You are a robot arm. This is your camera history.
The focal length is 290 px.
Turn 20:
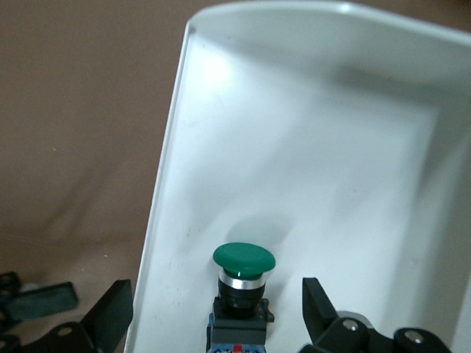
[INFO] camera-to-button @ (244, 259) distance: 17.2 centimetres
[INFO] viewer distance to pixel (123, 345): 22.9 centimetres
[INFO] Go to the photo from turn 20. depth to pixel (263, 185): 20.5 centimetres
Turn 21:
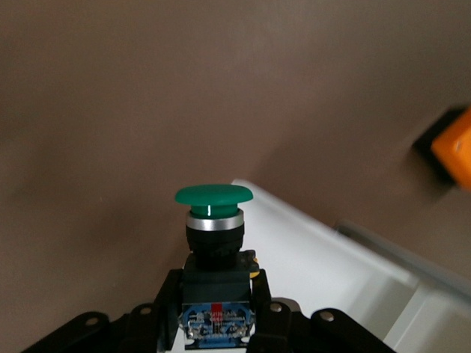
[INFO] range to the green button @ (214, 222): 13.5 centimetres
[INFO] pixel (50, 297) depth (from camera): 35.0 centimetres
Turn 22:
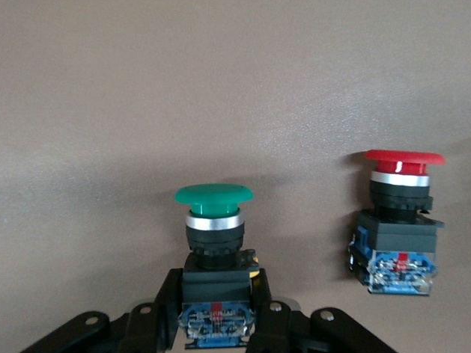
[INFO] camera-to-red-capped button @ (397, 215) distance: 15.4 centimetres
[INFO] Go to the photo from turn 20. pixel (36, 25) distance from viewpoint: 25.2 centimetres
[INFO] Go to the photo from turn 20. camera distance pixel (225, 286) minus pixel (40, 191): -9.2 centimetres
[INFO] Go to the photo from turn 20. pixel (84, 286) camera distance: 27.5 centimetres
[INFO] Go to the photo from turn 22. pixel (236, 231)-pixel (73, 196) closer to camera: Pixel (236, 231)
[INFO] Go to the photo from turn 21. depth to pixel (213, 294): 13.5 centimetres
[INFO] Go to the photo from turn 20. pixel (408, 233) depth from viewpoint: 20.9 centimetres
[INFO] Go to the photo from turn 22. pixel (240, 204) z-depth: 17.8 centimetres
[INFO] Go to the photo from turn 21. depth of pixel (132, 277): 35.8 centimetres
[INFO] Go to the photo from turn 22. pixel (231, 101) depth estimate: 17.4 centimetres
